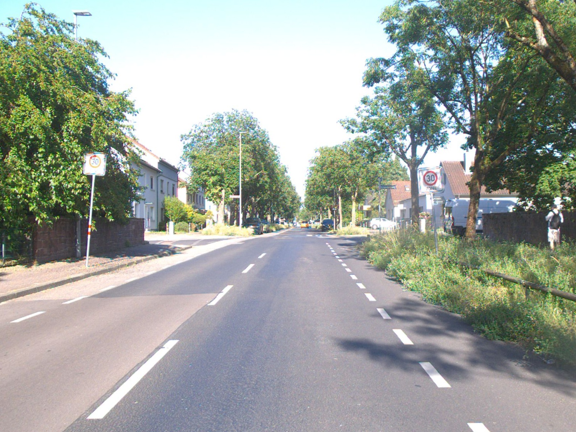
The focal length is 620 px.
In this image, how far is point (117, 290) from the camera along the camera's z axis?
13982 millimetres

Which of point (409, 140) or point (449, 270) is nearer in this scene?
point (449, 270)

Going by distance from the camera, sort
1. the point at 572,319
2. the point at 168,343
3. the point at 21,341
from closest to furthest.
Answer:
the point at 572,319, the point at 168,343, the point at 21,341

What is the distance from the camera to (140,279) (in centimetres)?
1660

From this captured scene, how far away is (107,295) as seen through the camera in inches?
509

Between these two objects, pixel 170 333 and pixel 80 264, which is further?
pixel 80 264

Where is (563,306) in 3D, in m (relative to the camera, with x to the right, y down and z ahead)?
(3.54, 1.11, 7.80)

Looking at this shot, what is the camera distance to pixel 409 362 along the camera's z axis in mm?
6609

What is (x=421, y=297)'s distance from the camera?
12015 millimetres

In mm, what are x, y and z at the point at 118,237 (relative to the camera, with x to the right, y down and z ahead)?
(-7668, 941, 28471)

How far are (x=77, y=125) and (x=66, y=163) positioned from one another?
5.81ft

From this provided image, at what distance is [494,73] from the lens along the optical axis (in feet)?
73.6

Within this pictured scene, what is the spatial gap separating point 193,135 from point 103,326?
53177 millimetres

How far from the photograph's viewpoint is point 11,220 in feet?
60.5

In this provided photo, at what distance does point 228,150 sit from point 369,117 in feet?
99.1

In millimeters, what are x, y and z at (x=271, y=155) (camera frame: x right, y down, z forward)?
(-1738, -6164, 66246)

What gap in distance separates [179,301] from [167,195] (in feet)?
201

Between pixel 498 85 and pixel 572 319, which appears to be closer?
pixel 572 319

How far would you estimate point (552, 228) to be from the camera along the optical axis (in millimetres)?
21425

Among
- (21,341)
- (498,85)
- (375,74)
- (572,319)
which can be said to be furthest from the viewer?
(375,74)

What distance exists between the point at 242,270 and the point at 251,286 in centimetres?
428

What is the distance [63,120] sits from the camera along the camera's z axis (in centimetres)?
1916

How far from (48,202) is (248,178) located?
42.6 m
